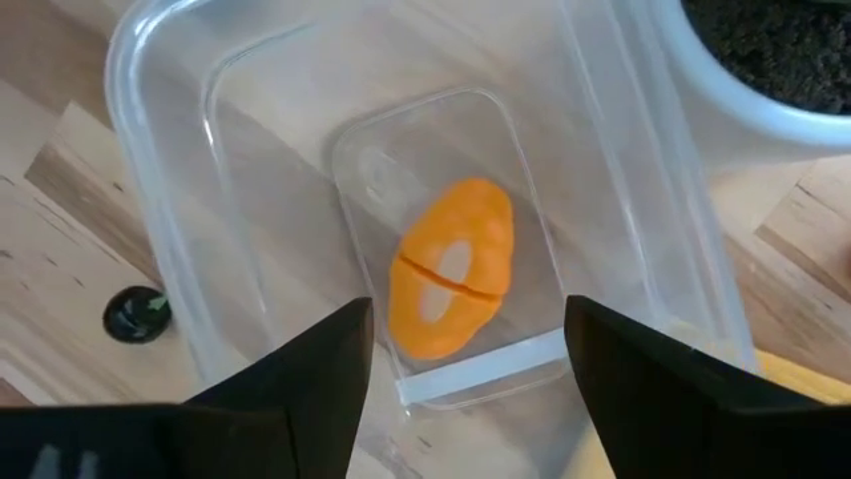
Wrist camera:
To get farther from the tupperware @ <638, 253>, which way should the gripper slide sideways in the camera's view, left or right?
Answer:
Left
In a list sorted by decreasing x-coordinate, would an object exactly at the image centre come before or after the white plant pot @ <770, 67>?
Answer:
After
